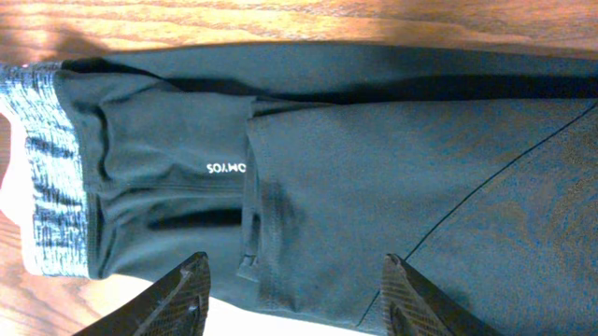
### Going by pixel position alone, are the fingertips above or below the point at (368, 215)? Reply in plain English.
In the picture, the fingertips are below the point at (368, 215).

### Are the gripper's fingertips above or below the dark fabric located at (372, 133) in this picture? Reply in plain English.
In the picture, the gripper's fingertips are below the dark fabric located at (372, 133).

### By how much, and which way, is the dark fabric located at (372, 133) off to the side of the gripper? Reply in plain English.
The arm's lateral step to align the jaws with the dark fabric located at (372, 133) is 1.9 inches to the right.

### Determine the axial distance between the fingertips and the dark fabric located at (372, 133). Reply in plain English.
The forward distance from the fingertips along the tool axis to the dark fabric located at (372, 133) is 4.5 inches.

